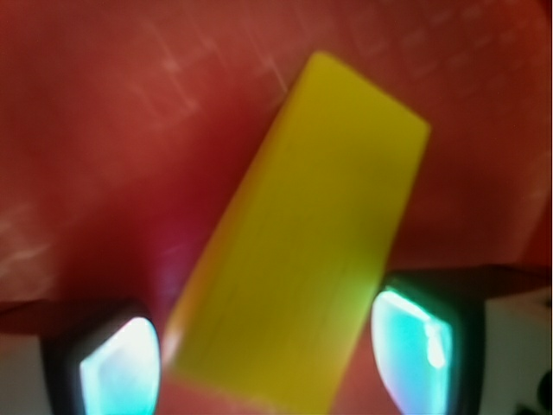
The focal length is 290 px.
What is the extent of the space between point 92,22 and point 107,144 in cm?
2.7

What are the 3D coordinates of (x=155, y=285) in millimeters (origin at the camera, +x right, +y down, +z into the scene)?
(-28, 20, 75)

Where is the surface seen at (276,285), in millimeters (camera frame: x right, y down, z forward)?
(3, 18, 70)

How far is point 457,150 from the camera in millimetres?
79

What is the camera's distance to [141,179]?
0.069m

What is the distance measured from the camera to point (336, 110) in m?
0.070

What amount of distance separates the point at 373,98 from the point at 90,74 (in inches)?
2.68

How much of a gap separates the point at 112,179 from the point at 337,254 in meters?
0.059

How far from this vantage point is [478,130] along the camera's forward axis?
78mm

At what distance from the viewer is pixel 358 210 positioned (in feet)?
0.244

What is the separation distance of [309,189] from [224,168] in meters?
0.022

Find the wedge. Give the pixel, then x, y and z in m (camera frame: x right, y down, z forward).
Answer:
(310, 234), at (0.012, 0.006, 0.072)

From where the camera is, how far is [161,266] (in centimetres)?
7.4

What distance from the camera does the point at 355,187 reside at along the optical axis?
0.241 ft

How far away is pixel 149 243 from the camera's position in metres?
0.072
